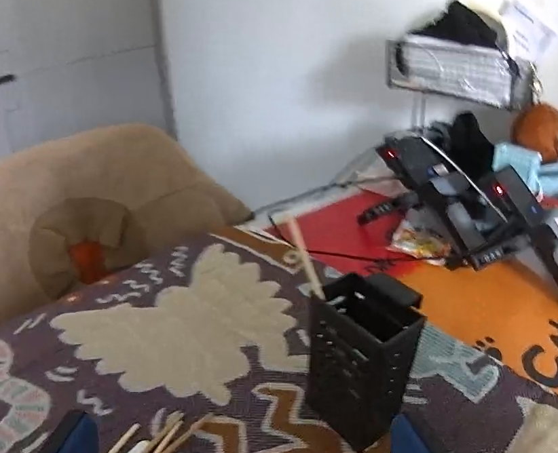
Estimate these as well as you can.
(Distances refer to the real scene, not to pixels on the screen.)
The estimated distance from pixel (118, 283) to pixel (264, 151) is 92 centimeters.
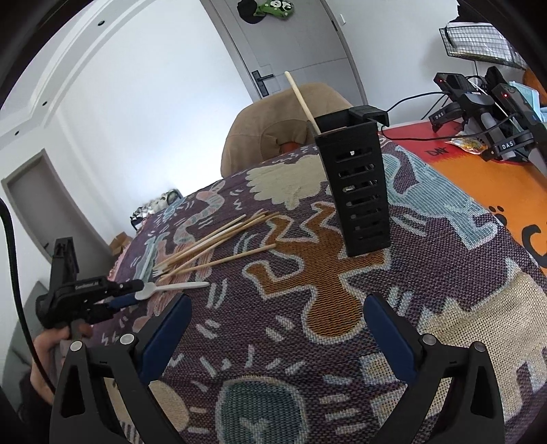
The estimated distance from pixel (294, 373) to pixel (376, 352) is 6 centimeters.
